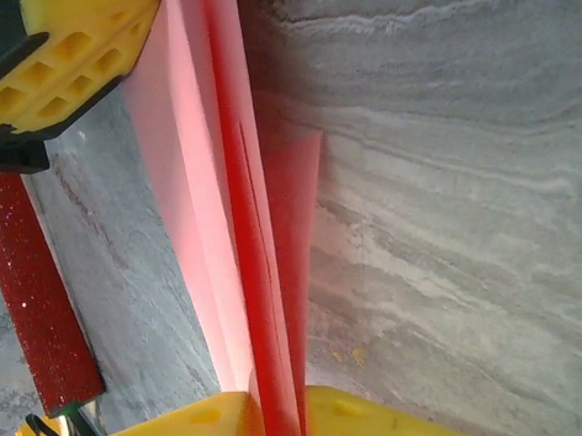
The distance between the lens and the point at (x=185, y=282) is 17.3 cm.
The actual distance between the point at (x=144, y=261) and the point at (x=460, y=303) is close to 15.0 cm.
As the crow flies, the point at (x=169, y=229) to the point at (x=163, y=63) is 6.2 cm.
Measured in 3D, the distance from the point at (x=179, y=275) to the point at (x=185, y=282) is 0.5 cm.
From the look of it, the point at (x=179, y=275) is 17.6 cm from the camera.
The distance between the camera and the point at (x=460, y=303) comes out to 8.3 cm.
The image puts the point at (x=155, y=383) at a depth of 22.9 cm.
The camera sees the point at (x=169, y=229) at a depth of 16.9 cm.
